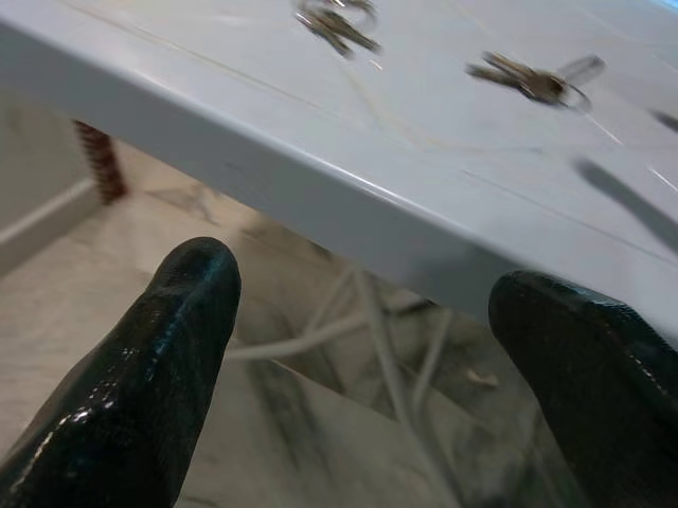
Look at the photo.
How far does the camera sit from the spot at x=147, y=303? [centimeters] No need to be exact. approximately 7 cm
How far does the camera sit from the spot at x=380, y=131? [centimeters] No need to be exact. approximately 18 cm
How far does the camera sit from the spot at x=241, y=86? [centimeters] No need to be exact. approximately 19 cm
